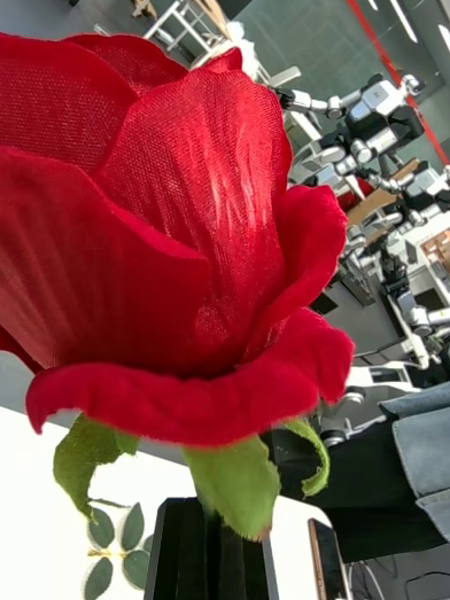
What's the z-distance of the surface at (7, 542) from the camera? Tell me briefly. 43 cm or so.
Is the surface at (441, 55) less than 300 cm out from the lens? No
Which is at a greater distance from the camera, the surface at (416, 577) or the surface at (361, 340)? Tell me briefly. That would be the surface at (361, 340).
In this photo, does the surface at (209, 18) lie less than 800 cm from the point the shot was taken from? Yes
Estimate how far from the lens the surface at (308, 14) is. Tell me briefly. Close to 532 cm.
